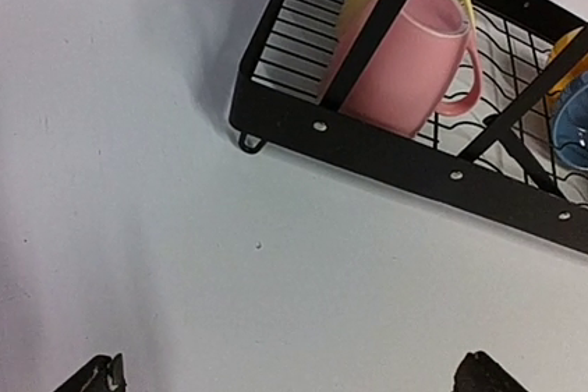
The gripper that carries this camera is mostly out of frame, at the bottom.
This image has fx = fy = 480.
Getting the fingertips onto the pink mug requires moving 0.068 metres right, 0.000 metres up and 0.206 metres forward.
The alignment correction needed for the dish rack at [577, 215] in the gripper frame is 0.206 metres right and 0.088 metres down.
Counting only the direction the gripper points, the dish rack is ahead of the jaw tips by 0.185 metres.
